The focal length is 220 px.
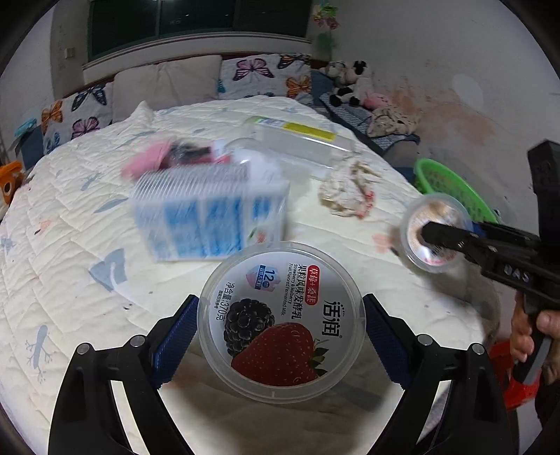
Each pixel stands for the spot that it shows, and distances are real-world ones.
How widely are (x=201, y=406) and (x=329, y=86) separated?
1.587 meters

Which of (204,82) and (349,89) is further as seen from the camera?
(349,89)

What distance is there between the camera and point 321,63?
1.092 m

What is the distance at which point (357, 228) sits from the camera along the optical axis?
8.24 inches

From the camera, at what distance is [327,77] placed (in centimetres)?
111.3

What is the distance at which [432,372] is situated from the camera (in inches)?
1.87

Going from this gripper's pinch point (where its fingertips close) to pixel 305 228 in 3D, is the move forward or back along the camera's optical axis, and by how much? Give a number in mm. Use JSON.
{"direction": "forward", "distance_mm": 70}

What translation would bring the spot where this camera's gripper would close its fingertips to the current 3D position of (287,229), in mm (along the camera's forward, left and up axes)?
(67, -8, 42)

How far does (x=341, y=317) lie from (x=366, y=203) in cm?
13.6

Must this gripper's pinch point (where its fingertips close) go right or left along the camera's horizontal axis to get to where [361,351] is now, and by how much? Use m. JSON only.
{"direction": "right", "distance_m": 0.059}

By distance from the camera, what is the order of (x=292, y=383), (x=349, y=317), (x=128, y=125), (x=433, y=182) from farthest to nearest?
(x=433, y=182), (x=128, y=125), (x=349, y=317), (x=292, y=383)

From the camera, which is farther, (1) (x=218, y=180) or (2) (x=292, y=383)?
(1) (x=218, y=180)

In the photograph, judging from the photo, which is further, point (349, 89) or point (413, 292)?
point (349, 89)

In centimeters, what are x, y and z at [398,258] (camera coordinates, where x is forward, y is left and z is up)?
(18.9, -11.8, -2.0)

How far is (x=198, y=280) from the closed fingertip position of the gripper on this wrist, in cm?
6.5

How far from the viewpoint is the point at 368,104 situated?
100.1 cm

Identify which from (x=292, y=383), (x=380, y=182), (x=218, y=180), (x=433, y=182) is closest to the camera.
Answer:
(x=292, y=383)

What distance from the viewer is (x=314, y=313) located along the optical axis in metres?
0.102

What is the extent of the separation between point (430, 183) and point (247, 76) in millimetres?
998

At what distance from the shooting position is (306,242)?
190 mm

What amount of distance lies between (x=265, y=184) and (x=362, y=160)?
0.399ft

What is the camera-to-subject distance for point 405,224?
0.544 feet

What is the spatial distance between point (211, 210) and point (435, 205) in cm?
17.7

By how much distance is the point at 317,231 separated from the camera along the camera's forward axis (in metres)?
0.200

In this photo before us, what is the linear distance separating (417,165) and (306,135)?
0.816 ft

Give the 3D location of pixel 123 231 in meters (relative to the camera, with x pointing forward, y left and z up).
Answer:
(0.173, 0.154, 0.007)

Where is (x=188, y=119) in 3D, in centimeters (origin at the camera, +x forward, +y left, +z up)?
(36.2, 18.3, 24.1)
